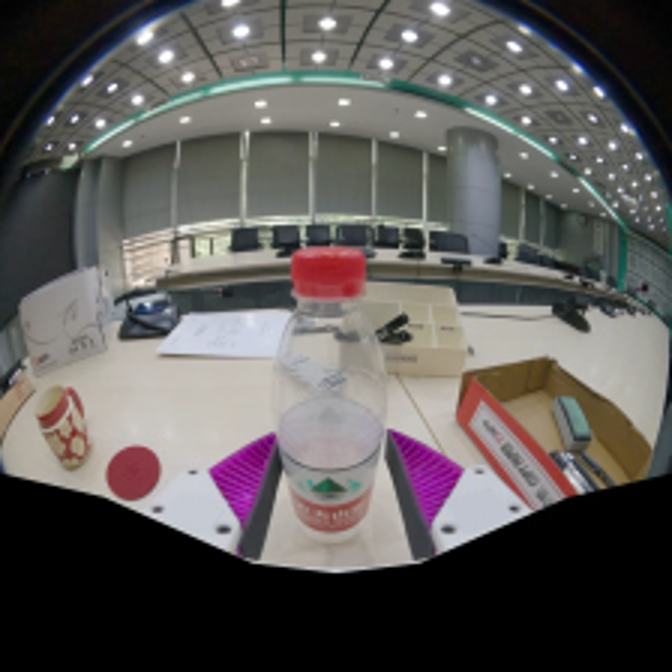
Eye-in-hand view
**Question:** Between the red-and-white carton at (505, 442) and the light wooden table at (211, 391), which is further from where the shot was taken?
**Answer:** the light wooden table

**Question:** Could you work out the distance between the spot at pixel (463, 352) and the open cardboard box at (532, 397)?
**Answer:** 15.7 cm

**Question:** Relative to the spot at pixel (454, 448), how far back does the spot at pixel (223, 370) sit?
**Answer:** 15.9 cm

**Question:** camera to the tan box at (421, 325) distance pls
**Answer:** 44.7 cm

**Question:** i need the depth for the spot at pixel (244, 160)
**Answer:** 383.8 cm

